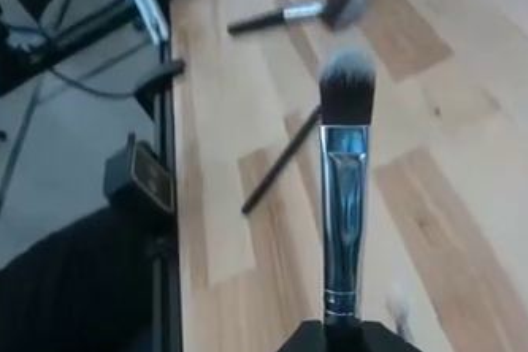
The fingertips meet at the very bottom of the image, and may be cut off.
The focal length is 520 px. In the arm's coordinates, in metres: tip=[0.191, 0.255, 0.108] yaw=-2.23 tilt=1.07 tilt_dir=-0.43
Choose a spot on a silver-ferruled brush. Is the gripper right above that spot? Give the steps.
Silver-ferruled brush: pixel (344, 168)
Where the gripper would land: (342, 339)
Error right in the picture ≈ 0.011 m
Error up in the picture ≈ 0.017 m
Picture right, in the arm's axes = (cos(yaw), sin(yaw)) = (cos(-2.23), sin(-2.23)) = (-0.612, -0.790)
Picture up, in the arm's axes = (-sin(yaw), cos(yaw)) = (0.790, -0.612)
Move = error right × picture right + error up × picture up = 0.011 × (-0.612, -0.790) + 0.017 × (0.790, -0.612) = (0.007, -0.019) m
New position = tip + move = (0.191, 0.255) + (0.007, -0.019) = (0.198, 0.236) m
Length of the move = √(0.007² + (-0.019)²) = 0.02025 m
Lined up (within 0.02 m)? 0.02025 ≥ 0.02, so no
